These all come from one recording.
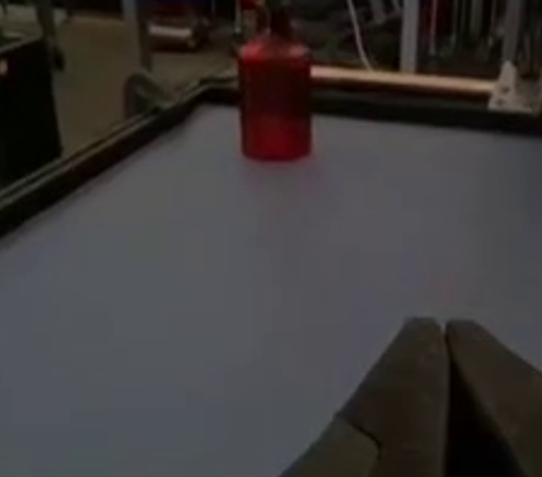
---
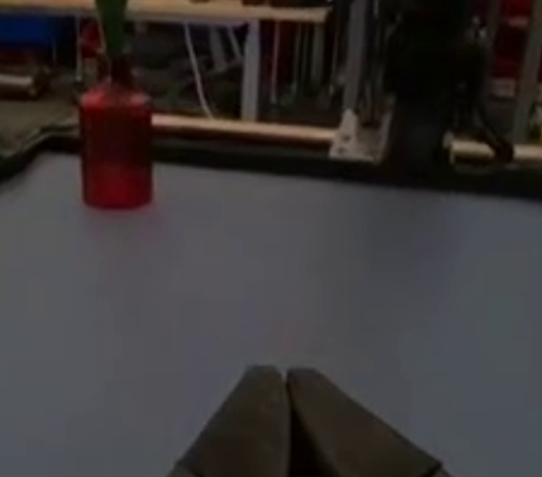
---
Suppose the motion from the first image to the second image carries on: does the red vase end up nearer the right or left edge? Left.
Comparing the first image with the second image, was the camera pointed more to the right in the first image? No.
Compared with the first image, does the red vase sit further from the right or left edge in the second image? Right.
